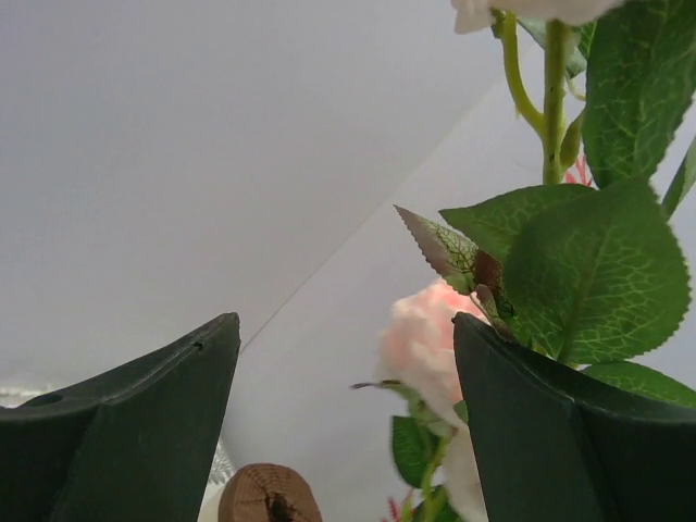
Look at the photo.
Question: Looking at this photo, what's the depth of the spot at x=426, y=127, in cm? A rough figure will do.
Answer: It's 56 cm away.

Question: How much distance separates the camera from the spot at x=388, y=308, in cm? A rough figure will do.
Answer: Maybe 58 cm.

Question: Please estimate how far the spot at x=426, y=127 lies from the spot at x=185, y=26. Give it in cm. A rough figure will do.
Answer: About 33 cm apart.

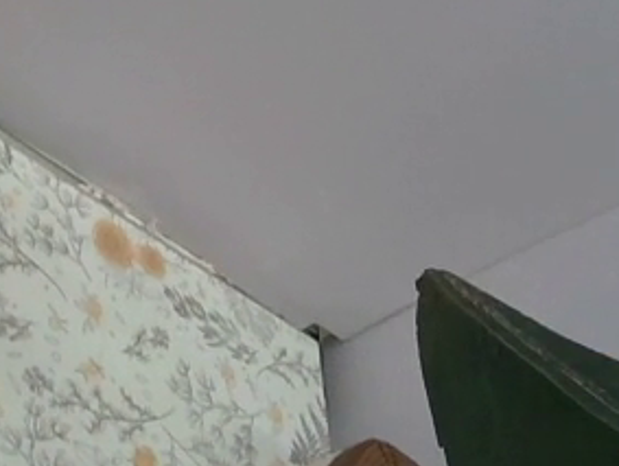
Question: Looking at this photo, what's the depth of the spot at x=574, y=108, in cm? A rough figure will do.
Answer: It's 65 cm away.

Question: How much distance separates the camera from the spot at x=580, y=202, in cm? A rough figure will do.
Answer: Maybe 73 cm.

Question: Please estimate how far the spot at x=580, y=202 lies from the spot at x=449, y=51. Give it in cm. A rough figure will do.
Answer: About 20 cm apart.

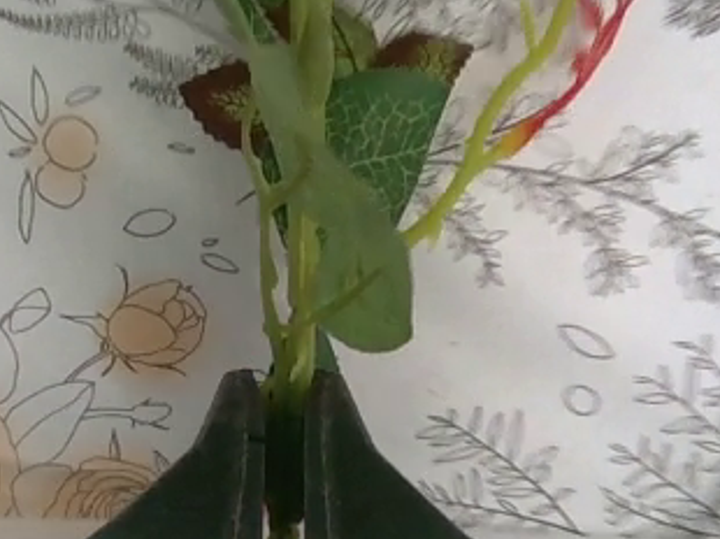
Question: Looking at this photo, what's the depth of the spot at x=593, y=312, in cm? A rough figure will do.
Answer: It's 18 cm away.

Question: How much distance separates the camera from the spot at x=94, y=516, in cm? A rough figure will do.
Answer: Maybe 17 cm.

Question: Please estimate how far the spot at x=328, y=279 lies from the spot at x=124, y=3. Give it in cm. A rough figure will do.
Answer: About 8 cm apart.

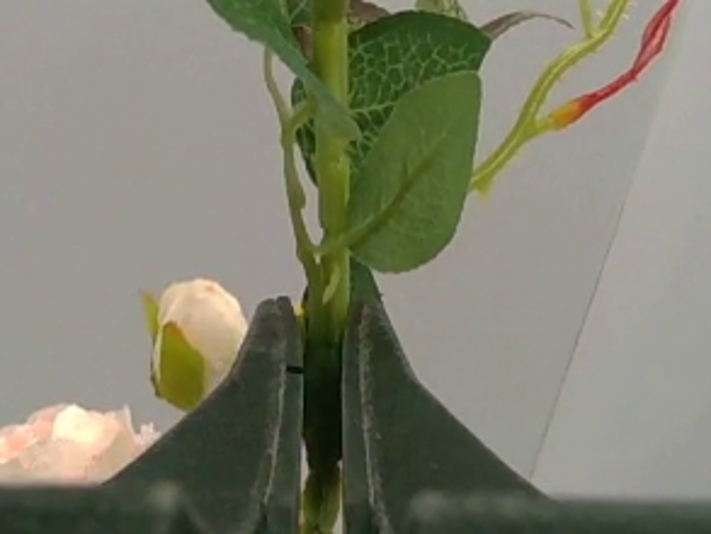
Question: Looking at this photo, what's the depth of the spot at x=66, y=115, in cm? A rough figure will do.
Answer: It's 51 cm away.

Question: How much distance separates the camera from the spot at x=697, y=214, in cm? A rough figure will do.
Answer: Maybe 55 cm.

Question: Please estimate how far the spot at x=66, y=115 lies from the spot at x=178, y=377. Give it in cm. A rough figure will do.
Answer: About 33 cm apart.

